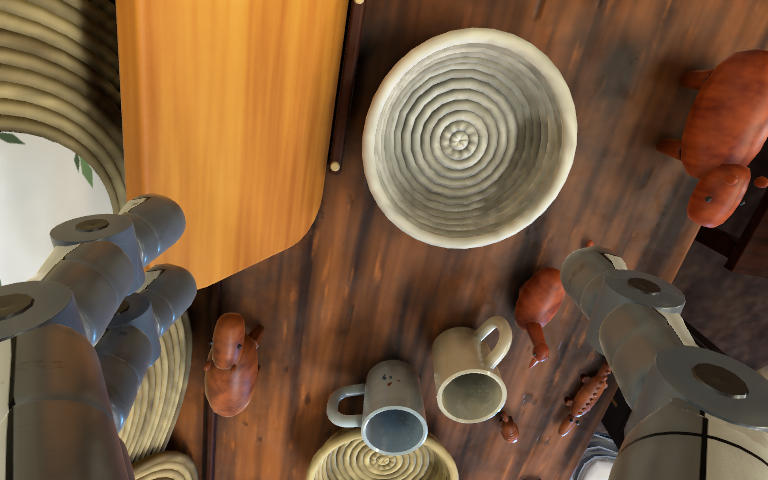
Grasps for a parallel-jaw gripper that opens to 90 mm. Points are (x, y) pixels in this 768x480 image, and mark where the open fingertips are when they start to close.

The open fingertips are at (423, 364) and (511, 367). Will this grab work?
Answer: Yes

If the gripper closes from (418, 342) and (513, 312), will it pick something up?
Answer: No

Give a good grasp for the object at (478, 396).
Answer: [[423, 359], [511, 363]]

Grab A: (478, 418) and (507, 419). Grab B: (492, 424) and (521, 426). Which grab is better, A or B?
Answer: B

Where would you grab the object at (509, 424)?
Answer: [[489, 421], [525, 420]]

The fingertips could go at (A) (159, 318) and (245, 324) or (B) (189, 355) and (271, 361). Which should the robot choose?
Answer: B

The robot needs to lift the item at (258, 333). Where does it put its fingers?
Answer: [[188, 360], [274, 374]]

